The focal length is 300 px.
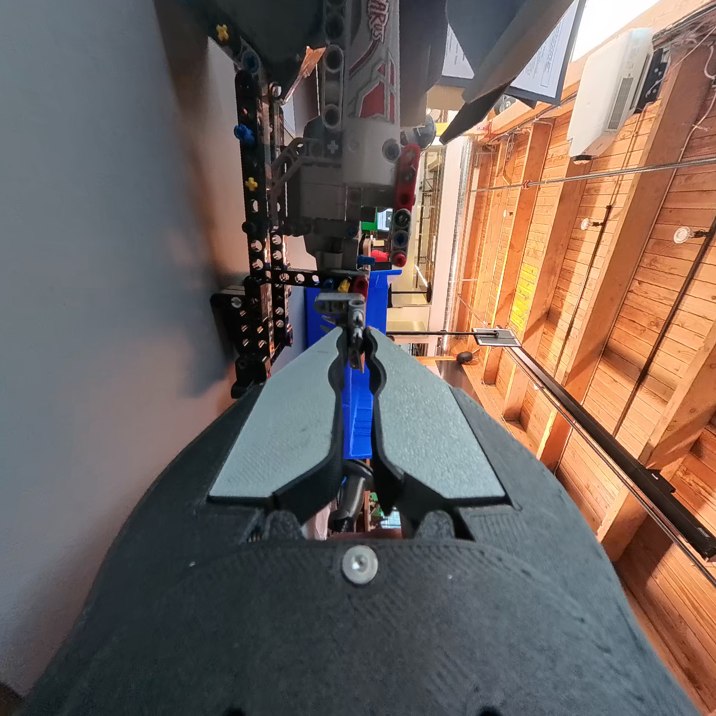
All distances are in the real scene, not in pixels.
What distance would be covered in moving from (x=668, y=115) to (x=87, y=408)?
410.1 centimetres

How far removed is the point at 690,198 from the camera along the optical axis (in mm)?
2519

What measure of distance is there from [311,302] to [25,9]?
259mm

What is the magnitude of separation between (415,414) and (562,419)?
4.745 metres

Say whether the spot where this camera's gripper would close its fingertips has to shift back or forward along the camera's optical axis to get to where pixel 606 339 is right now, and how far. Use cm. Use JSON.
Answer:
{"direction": "forward", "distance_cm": 325.9}

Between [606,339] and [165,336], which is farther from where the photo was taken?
[606,339]

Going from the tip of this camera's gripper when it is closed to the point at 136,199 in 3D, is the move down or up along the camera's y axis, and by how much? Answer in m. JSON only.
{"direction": "up", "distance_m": 0.036}

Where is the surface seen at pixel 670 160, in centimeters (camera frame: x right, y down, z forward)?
(272.8, -172.6, 262.1)

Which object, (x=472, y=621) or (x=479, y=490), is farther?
(x=479, y=490)

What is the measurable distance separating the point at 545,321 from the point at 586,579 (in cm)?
540.8

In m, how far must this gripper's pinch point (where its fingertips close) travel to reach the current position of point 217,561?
0.116

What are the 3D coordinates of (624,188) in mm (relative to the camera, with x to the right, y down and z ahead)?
(2833, -1802, 3193)

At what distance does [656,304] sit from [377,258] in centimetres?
274.1

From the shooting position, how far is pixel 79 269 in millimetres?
76

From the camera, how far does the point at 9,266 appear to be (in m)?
0.062

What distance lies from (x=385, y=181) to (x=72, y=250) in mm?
106

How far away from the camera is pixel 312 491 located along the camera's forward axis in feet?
0.226

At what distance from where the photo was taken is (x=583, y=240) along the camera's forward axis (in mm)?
3822

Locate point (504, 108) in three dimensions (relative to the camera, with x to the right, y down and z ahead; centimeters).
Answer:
(242.5, -412.5, 496.4)

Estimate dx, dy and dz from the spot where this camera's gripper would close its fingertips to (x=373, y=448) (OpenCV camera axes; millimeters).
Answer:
(5, 38, -73)

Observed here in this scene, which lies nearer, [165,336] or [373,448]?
[373,448]

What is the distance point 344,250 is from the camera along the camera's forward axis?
161 millimetres

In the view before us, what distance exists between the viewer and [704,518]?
2.357m

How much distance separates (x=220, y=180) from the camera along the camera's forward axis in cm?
14.6

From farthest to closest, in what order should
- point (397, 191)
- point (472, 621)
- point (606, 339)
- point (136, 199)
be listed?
point (606, 339), point (397, 191), point (136, 199), point (472, 621)

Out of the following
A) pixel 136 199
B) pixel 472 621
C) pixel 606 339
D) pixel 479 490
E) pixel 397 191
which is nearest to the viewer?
pixel 472 621

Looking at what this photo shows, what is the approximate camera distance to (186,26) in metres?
0.117
